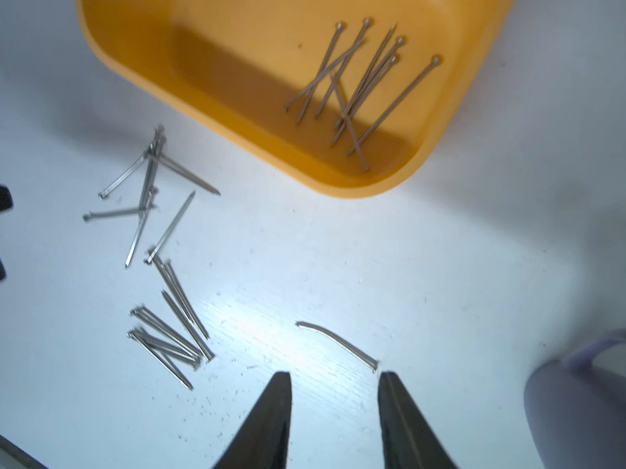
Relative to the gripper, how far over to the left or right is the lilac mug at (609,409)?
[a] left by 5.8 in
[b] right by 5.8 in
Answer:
b
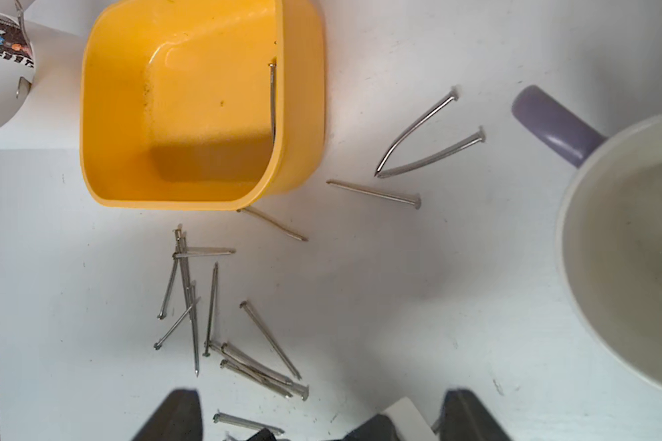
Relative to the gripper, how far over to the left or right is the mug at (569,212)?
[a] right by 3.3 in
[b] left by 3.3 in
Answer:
a
